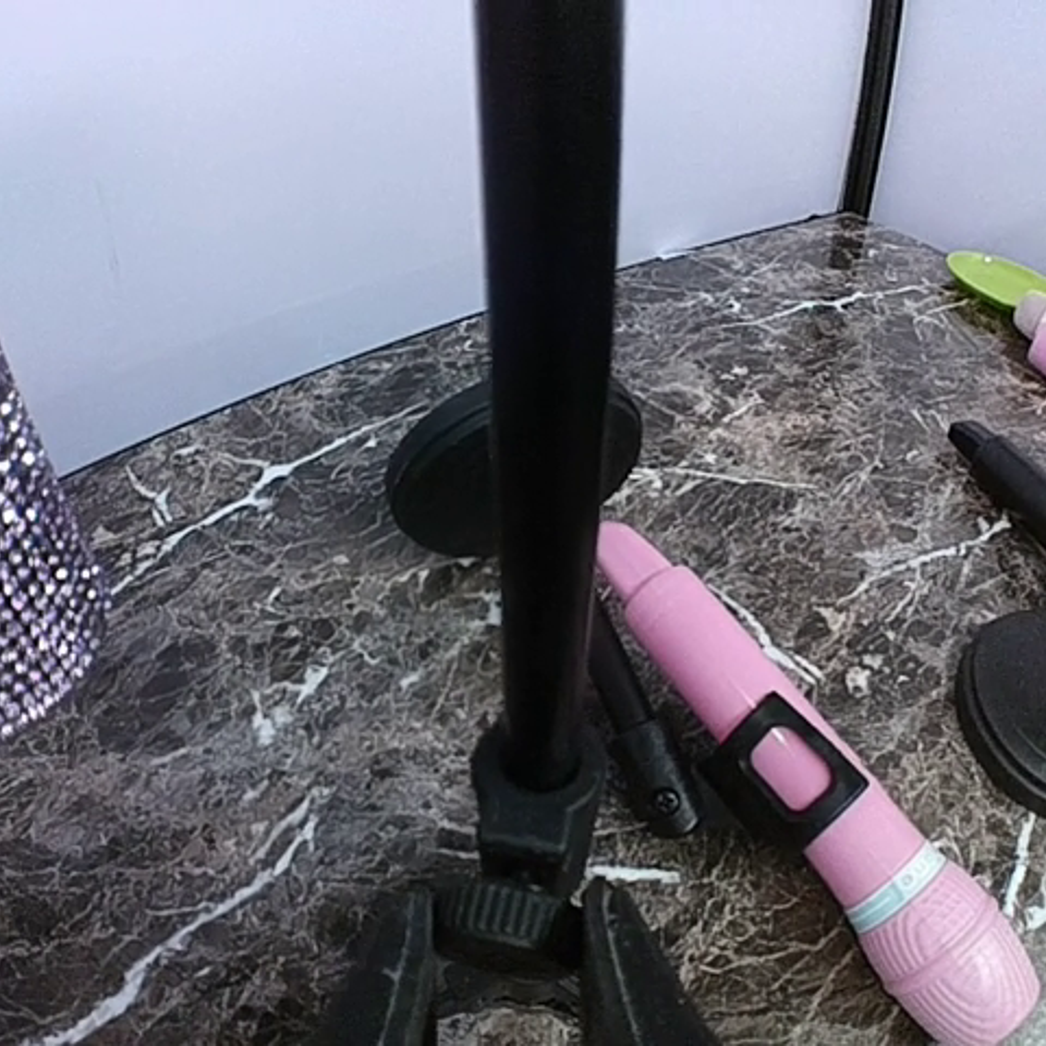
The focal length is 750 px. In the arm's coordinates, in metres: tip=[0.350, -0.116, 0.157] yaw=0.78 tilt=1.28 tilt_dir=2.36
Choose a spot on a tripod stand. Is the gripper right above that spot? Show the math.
Tripod stand: at (556, 53)
Going straight down, the gripper lands at: (509, 923)
Gap right in the image ≈ 0.004 m
Gap up in the image ≈ 0.016 m
Image right, in the arm's axes = (cos(yaw), sin(yaw)) = (cos(0.78), sin(0.78)) = (0.711, 0.703)
Image up, in the arm's axes = (-sin(yaw), cos(yaw)) = (-0.703, 0.711)
Move = gap right · image right + gap up · image up = 0.004 · (0.711, 0.703) + 0.016 · (-0.703, 0.711) = (-0.008, 0.014) m
New position = tip + move = (0.350, -0.116) + (-0.008, 0.014) = (0.342, -0.102) m
Distance to move = √((-0.008)² + 0.014²) = 0.016 m
Lined up (within 0.02 m)? 0.016 < 0.02, so yes
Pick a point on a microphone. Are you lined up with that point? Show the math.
Microphone: at (949, 957)
Going straight down, the gripper lands at: (509, 923)
Gap right in the image ≈ 0.129 m
Gap up in the image ≈ 0.009 m (measured in the arm's xy plane; from this camera angle, the point appears below the landing spot)
Image right, in the arm's axes = (cos(yaw), sin(yaw)) = (cos(0.78), sin(0.78)) = (0.711, 0.703)
Image up, in the arm's axes = (-sin(yaw), cos(yaw)) = (-0.703, 0.711)
Move = gap right · image right + gap up · image up = 0.129 · (0.711, 0.703) + 0.009 · (-0.703, 0.711) = (0.085, 0.097) m
New position = tip + move = (0.350, -0.116) + (0.085, 0.097) = (0.435, -0.019) m
Distance to move = √(0.085² + 0.097²) = 0.129 m
Lined up (within 0.02 m)? 0.129 ≥ 0.02, so no
